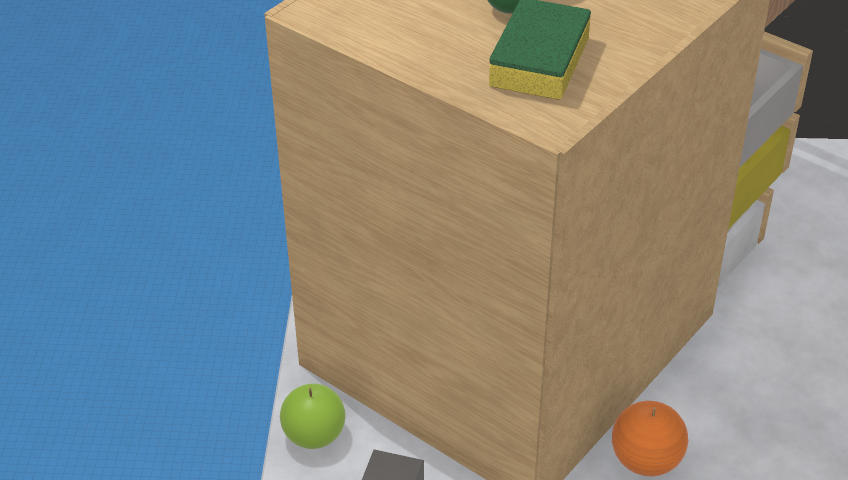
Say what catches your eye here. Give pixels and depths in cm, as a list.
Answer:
- sponge [539,48]: 109.4 cm

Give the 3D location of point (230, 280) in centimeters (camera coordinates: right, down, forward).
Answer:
(-33.5, 7.0, 248.3)

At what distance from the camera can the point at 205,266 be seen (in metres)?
2.51

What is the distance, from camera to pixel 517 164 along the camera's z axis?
1.08m

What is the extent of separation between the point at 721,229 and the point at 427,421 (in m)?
0.35

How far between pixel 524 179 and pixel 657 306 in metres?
0.33

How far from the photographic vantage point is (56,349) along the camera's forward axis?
2366 millimetres

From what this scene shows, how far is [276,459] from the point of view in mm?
1372

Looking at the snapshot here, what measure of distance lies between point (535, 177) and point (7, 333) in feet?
5.07

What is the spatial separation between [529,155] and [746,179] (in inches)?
18.14

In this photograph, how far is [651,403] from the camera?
133.9 centimetres

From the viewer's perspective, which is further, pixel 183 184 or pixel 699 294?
pixel 183 184

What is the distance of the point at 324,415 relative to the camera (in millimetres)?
1347

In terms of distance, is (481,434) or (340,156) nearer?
(340,156)

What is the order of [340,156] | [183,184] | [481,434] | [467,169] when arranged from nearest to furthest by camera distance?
[467,169]
[340,156]
[481,434]
[183,184]

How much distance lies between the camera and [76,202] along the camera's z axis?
2639 millimetres

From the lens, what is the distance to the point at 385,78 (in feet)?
3.68

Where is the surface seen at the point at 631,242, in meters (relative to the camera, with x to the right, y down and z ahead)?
(0.178, 0.002, 1.229)
